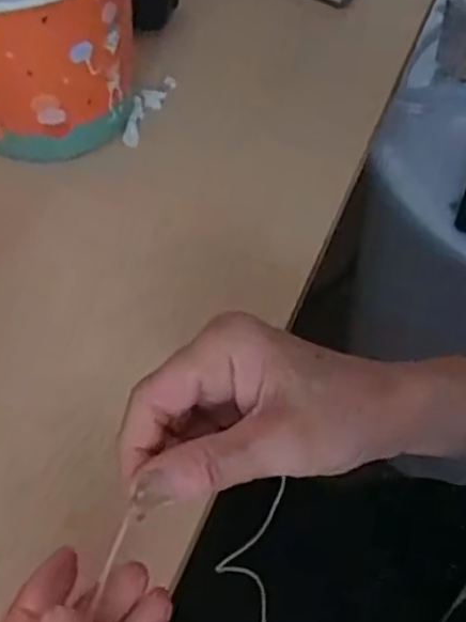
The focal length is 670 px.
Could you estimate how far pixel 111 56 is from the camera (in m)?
0.45

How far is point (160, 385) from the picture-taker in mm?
284

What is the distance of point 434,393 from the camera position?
0.30 meters

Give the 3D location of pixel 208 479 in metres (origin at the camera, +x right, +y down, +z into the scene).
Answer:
(-0.009, 0.065, 0.268)

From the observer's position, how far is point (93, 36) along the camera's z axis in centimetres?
42.1

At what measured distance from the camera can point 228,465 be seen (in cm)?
26.8

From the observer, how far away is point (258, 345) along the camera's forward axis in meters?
0.28

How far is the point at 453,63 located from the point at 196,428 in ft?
1.93

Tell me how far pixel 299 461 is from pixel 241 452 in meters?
0.03

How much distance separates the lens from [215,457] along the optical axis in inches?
10.56

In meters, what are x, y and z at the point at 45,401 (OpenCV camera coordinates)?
(-0.113, 0.054, 0.420)

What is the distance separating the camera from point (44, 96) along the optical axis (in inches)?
17.42

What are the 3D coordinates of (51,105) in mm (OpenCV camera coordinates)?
(-119, -137, 450)

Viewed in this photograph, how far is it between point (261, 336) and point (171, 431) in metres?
0.06

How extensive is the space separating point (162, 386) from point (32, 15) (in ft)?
0.80

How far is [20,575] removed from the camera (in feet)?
1.17
